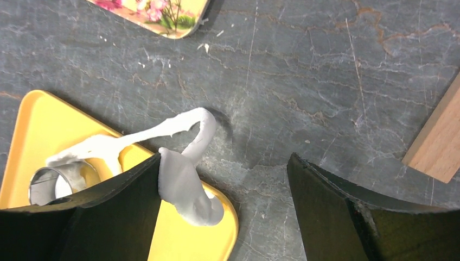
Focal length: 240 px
[request] Could a small leftward step, from the camera's view, help line the gripper up with the wooden block at (432, 156)?
(1) yes (2) no
[reply] (2) no
[request] If the camera panned right, would the yellow board at (53, 126)'s distance from the centre of the view grow?
(1) yes (2) no
[reply] (1) yes
[request] Which way does the yellow board at (53, 126) travel if it's shoved outward, away from the photo's middle, right or left?
(1) right (2) left
[reply] (2) left
